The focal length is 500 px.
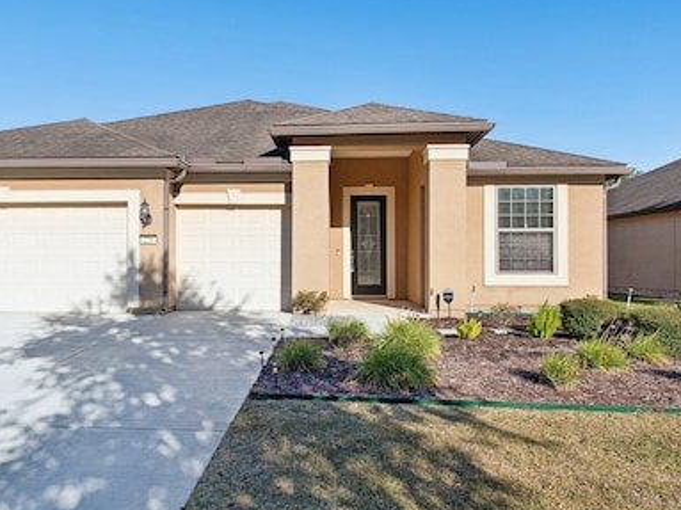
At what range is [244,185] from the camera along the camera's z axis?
1131 cm

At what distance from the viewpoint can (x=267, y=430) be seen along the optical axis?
4.12m

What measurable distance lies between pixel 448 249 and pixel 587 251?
345 centimetres

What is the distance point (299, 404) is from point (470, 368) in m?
2.46

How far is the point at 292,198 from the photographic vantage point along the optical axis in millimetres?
10777

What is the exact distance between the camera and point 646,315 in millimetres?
7076

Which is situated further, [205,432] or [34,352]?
[34,352]

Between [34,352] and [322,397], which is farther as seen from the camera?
[34,352]

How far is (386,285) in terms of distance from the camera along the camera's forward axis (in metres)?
13.0

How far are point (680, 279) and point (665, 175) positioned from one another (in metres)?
6.82

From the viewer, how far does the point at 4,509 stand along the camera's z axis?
9.28 ft

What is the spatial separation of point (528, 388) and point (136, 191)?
8.61 meters

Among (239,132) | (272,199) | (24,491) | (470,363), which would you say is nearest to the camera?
(24,491)

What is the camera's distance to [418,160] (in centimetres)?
1169

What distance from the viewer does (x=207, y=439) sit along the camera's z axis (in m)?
3.91

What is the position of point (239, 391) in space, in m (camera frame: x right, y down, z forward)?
(-1.06, 1.43, 5.16)

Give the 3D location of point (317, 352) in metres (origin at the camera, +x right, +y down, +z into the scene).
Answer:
(-0.29, 1.20, 6.13)

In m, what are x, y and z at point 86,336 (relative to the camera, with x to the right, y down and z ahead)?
(-4.15, 1.33, 7.94)

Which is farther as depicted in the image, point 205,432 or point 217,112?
point 217,112

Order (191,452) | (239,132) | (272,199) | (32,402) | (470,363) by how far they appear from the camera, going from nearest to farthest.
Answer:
1. (191,452)
2. (32,402)
3. (470,363)
4. (272,199)
5. (239,132)

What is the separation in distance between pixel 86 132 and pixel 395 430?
11144 mm

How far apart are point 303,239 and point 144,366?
4.94m

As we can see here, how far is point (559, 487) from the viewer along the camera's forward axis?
3.27 metres
